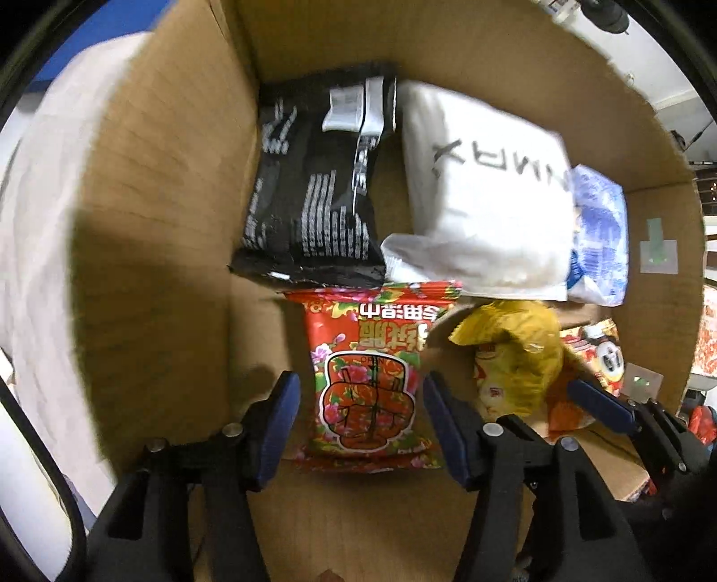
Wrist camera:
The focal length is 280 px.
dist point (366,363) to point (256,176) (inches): 4.1
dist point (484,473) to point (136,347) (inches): 4.4
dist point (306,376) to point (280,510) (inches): 3.2
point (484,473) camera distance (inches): 2.4
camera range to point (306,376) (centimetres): 15.1
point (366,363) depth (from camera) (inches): 4.8
